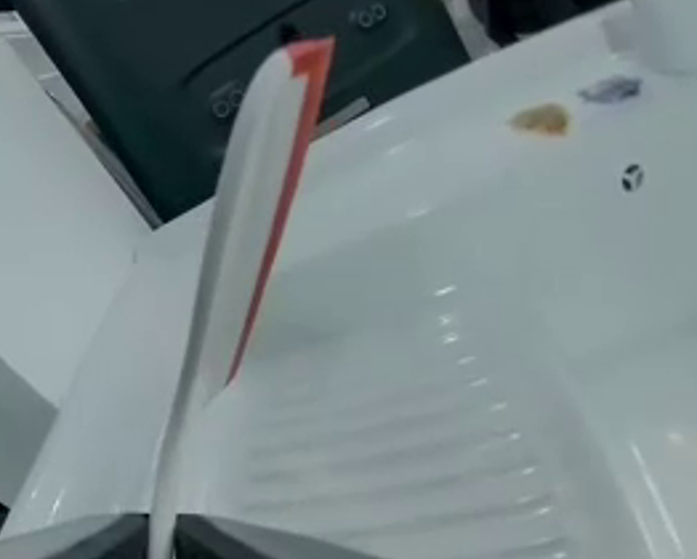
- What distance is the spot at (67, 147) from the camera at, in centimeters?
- 27.4 centimeters
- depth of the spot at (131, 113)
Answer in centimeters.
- 47.5 centimeters
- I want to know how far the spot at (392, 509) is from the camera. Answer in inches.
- 5.6 inches
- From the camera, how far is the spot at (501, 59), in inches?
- 11.7 inches
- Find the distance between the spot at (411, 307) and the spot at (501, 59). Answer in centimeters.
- 21.1 centimeters
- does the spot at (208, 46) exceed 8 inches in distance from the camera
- Yes
